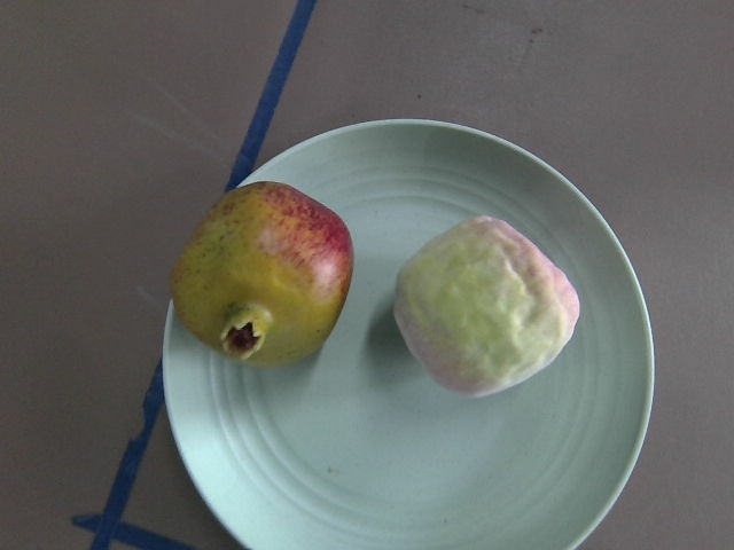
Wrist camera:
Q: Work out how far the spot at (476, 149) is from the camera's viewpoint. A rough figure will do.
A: In this image, the depth of the spot at (476, 149) is roughly 0.26 m.
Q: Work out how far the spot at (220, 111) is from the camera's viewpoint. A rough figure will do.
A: In this image, the depth of the spot at (220, 111) is roughly 0.29 m.
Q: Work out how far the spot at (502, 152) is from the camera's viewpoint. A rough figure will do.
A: In this image, the depth of the spot at (502, 152) is roughly 0.26 m.
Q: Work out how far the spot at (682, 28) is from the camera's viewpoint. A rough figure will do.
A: In this image, the depth of the spot at (682, 28) is roughly 0.29 m.
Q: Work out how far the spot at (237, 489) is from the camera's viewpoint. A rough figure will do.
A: In this image, the depth of the spot at (237, 489) is roughly 0.25 m.
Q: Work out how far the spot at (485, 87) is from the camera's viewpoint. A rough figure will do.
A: In this image, the depth of the spot at (485, 87) is roughly 0.29 m.
